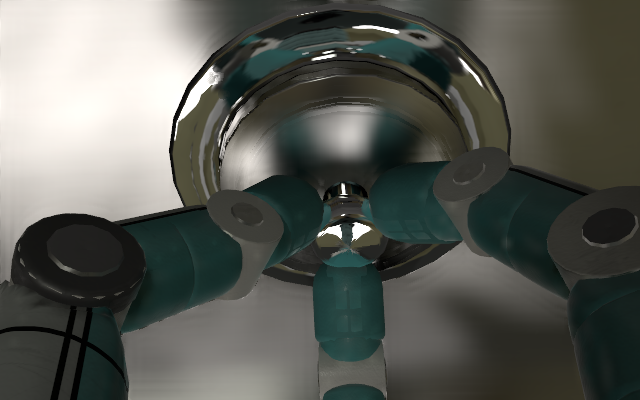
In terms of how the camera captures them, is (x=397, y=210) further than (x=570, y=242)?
Yes

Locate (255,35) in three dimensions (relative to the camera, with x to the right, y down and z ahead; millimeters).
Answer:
(-15, -37, 122)

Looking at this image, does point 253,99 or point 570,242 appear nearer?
point 570,242

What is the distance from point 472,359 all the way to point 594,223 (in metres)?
0.139

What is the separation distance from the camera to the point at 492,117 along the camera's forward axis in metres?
0.136

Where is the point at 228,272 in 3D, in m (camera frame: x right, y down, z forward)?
(-0.017, 0.013, 0.097)

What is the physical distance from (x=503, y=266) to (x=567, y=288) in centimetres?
9.1

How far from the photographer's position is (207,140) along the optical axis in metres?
0.139

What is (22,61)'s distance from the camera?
0.126 m

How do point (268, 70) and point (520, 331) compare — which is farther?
point (520, 331)

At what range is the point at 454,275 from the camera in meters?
0.174

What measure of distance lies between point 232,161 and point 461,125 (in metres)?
0.059

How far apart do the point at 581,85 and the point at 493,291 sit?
0.075 m

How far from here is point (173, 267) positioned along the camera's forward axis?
0.087 m

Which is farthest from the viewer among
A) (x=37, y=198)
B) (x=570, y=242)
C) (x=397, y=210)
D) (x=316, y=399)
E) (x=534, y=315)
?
(x=316, y=399)

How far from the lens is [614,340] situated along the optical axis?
6.3cm

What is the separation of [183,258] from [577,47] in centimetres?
10.2

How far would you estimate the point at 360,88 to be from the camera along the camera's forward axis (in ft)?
0.413

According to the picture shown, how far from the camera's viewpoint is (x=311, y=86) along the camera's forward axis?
4.96 inches

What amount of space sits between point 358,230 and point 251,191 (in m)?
0.027

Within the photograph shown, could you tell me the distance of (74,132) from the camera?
0.138 meters

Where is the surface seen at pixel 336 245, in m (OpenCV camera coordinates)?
(0.004, 0.011, 0.128)

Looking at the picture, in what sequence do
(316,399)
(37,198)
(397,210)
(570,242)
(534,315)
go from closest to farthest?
1. (570,242)
2. (397,210)
3. (37,198)
4. (534,315)
5. (316,399)
